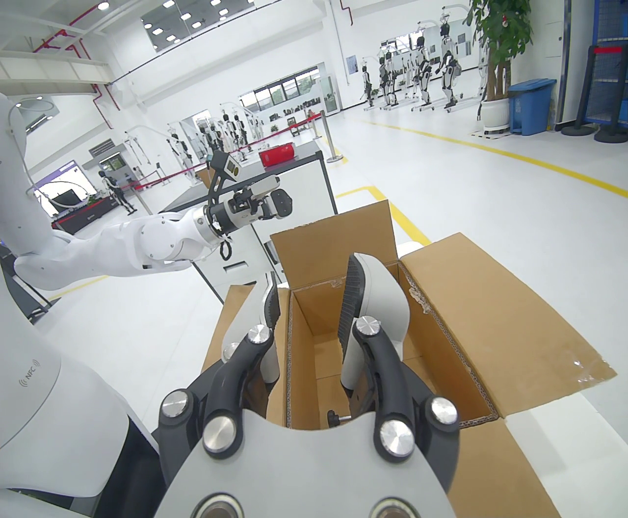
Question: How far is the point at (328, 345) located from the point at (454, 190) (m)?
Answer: 2.14 m

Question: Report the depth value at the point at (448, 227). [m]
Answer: 1.70 m

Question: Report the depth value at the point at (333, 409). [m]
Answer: 0.42 m

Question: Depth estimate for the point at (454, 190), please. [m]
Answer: 2.07 m

